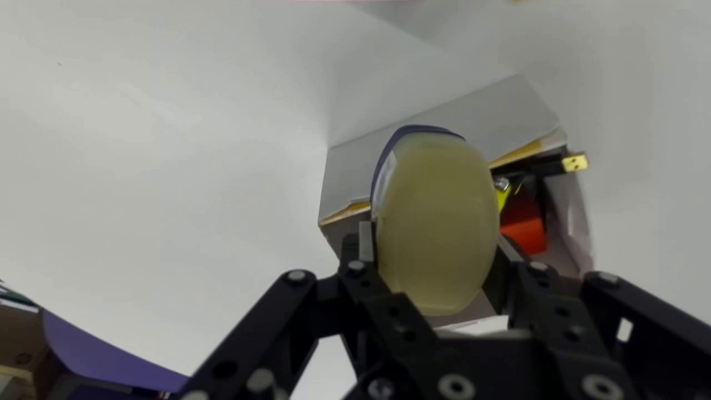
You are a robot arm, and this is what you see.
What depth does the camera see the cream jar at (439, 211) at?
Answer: 13.8 centimetres.
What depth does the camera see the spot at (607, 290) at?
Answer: 11.3 centimetres.
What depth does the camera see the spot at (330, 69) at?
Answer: 30.5 centimetres.
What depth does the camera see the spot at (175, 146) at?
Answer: 35.8 centimetres.
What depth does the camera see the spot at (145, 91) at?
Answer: 32.3 centimetres.
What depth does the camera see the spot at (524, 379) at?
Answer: 7.9 centimetres.
